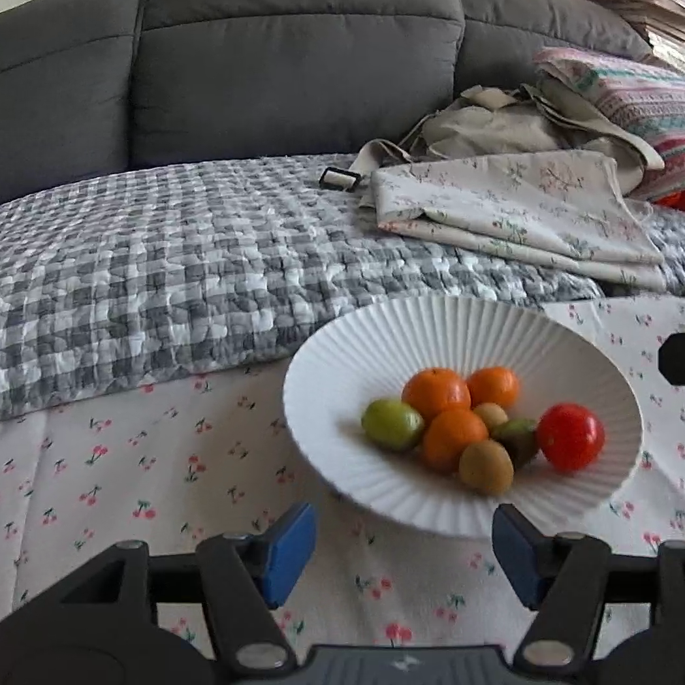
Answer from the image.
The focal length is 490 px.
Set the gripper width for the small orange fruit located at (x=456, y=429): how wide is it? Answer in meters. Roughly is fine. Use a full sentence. The small orange fruit located at (x=456, y=429) measures 0.02 meters across.
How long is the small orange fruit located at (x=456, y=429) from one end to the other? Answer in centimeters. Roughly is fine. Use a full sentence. The true length of the small orange fruit located at (x=456, y=429), not its pixel size, is 4 centimeters.
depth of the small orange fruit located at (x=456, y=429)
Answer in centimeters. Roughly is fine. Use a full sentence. Measured from the camera, the small orange fruit located at (x=456, y=429) is 25 centimeters away.
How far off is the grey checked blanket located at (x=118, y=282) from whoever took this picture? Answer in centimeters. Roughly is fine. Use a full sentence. The grey checked blanket located at (x=118, y=282) has a depth from the camera of 32 centimeters.
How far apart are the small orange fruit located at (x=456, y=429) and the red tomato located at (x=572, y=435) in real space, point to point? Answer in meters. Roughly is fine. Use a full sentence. Measured in 3D, the distance from the small orange fruit located at (x=456, y=429) to the red tomato located at (x=572, y=435) is 0.06 meters.
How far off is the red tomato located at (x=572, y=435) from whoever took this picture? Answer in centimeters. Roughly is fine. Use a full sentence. Relative to the camera, the red tomato located at (x=572, y=435) sits at a depth of 24 centimeters.
